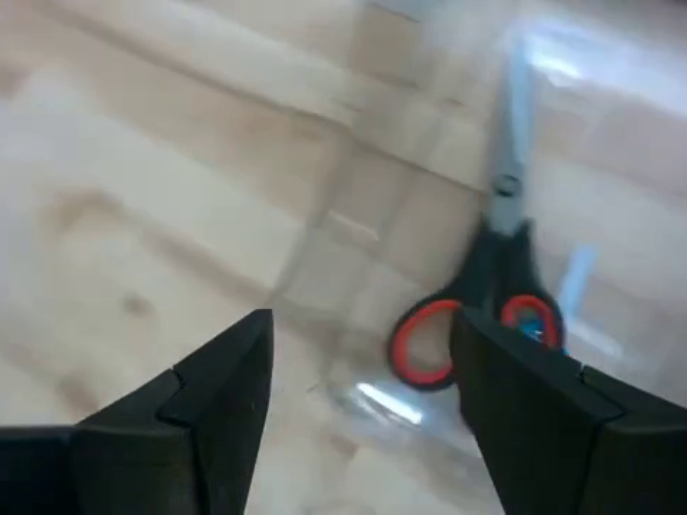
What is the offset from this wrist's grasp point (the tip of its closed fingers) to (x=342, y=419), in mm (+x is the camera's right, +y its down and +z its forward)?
(-7, 67, 135)

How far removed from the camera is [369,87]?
0.263 metres

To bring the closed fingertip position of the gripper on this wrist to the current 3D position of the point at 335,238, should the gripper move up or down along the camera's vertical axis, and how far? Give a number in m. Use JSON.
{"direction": "up", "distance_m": 0.029}

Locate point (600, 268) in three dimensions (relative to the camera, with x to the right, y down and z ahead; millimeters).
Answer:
(123, 5, 227)

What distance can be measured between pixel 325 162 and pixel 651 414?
220 mm

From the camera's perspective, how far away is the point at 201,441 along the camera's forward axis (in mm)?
61

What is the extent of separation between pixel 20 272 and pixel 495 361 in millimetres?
321

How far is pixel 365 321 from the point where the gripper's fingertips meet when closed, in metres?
0.139

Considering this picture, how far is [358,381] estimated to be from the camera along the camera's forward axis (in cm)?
24.4

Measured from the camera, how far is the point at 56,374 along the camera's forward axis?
28.3 centimetres

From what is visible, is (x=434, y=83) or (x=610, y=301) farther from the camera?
(x=434, y=83)

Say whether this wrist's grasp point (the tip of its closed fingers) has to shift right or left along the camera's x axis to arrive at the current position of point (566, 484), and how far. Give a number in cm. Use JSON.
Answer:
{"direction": "right", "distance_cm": 2.4}

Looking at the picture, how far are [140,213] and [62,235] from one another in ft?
0.193

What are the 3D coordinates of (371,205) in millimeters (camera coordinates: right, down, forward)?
(15, -28, 254)

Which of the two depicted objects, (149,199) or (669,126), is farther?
(149,199)

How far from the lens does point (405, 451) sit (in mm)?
236

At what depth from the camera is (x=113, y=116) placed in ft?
0.972

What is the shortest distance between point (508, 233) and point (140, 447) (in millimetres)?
211

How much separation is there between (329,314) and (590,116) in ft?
0.545

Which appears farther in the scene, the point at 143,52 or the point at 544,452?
the point at 143,52

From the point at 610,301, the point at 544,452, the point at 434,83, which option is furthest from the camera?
the point at 434,83

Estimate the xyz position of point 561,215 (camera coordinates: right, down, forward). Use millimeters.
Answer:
(108, -21, 233)

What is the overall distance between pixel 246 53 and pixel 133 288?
0.159m

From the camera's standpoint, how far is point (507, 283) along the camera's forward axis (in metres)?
0.222

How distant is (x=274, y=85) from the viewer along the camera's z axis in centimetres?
27.5

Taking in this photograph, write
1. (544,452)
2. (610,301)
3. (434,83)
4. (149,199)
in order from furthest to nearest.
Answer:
(149,199) → (434,83) → (610,301) → (544,452)

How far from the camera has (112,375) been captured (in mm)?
275
